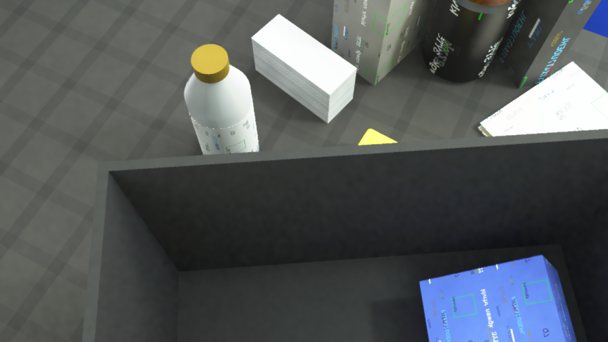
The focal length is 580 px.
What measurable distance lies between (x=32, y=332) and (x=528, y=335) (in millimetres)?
425

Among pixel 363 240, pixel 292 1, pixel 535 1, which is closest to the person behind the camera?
pixel 363 240

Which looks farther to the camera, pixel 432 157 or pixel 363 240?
pixel 363 240

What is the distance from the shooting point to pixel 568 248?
1.766 feet

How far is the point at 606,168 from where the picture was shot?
40.1 cm

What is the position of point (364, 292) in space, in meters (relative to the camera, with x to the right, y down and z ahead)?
(0.056, 0.113, 0.535)

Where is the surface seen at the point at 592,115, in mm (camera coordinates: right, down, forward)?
(306, -59, 610)

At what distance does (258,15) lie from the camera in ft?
2.240

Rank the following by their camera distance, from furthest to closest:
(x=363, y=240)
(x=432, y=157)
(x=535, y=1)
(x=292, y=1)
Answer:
1. (x=292, y=1)
2. (x=535, y=1)
3. (x=363, y=240)
4. (x=432, y=157)

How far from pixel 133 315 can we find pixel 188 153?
0.250m

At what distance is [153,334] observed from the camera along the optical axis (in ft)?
1.417

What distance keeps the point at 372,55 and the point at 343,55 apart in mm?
52

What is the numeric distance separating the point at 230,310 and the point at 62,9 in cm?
42.2

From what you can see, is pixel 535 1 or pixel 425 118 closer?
pixel 535 1

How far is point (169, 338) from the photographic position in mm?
486

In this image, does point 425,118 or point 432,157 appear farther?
point 425,118

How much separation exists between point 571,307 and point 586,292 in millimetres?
25

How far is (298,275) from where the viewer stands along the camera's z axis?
0.542 m

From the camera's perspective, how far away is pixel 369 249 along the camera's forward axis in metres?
0.526

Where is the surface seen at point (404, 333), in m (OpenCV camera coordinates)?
(0.091, 0.146, 0.518)

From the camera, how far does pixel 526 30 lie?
0.588 m

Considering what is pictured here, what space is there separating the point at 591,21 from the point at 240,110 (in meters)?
0.686

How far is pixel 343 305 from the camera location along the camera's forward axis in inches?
20.84
